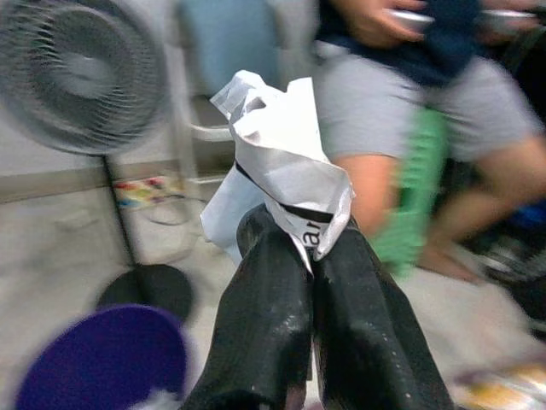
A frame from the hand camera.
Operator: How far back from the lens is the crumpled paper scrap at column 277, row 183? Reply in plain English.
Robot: Its depth is about 6.7 cm.
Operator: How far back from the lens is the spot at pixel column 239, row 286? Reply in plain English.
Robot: Its depth is about 6.3 cm.
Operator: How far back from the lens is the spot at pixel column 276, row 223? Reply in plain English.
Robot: Its depth is about 7.2 cm.
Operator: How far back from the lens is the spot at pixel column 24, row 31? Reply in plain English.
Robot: Its depth is about 47.6 cm.
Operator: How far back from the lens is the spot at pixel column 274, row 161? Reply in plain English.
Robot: Its depth is about 6.6 cm.
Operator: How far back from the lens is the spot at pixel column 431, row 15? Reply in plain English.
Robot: Its depth is about 64.9 cm.
